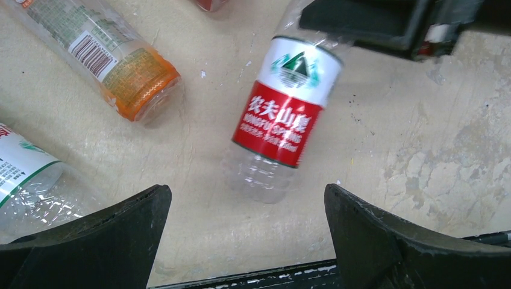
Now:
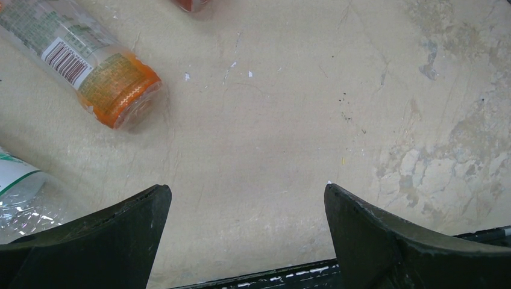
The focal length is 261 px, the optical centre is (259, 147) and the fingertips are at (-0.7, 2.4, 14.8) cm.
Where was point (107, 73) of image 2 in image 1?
[132, 67]
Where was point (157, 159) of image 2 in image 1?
[172, 154]
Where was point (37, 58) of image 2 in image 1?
[63, 50]
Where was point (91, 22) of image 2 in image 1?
[116, 17]
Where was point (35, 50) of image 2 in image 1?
[63, 42]
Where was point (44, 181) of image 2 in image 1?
[63, 171]
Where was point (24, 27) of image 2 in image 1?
[53, 20]
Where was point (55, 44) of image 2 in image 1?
[82, 37]
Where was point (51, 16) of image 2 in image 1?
[80, 10]
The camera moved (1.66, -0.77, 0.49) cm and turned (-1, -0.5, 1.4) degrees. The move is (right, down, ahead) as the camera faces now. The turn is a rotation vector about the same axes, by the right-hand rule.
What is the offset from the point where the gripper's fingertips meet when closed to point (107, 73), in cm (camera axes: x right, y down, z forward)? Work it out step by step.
Match in image 1: (132, 67)
Lens distortion: small
Corrected for the turn = (132, 67) rotated by (1, 0.5, -1.4) degrees = (132, 65)
Parallax in x = 132 - 107 = 25 px
Pixels from centre = 132 - 259 = -127 px
Depth = (focal length · move right - pixels from centre · move ahead) / parallax = (261 · 1.66 - (-127) · 0.49) / 25 = (433.26 - (-62.23)) / 25 = 495.49 / 25 = 19.8 cm
Right of the camera = (x - centre x) · depth / focal length = (107 - 259) · 19.8 / 261 = -11.5 cm
Down from the camera = (y - centre y) · depth / focal length = (73 - 147) · 19.8 / 261 = -5.6 cm
From the fingertips = (right, down, depth) - fingertips = (-11.5, -5.6, 19.8) - (-0.7, 2.4, 14.8) = (-10.8, -8.0, 5.0) cm
Between the fingers? no
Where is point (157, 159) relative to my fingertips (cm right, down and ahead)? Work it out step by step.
Match in image 1: (172, 154)
Lens distortion: small
Corrected for the turn = (172, 154) rotated by (1, 0.5, -1.4) degrees = (175, 152)
Parallax in x = 175 - 157 = 18 px
Pixels from centre = 175 - 259 = -84 px
Depth = (focal length · move right - pixels from centre · move ahead) / parallax = (261 · 1.66 - (-84) · 0.49) / 18 = (433.26 - (-41.16)) / 18 = 474.42 / 18 = 26.4 cm
Right of the camera = (x - centre x) · depth / focal length = (157 - 259) · 26.4 / 261 = -10.3 cm
Down from the camera = (y - centre y) · depth / focal length = (159 - 147) · 26.4 / 261 = 1.2 cm
From the fingertips = (right, down, depth) - fingertips = (-10.3, 1.2, 26.4) - (-0.7, 2.4, 14.8) = (-9.6, -1.2, 11.6) cm
Between the fingers? no
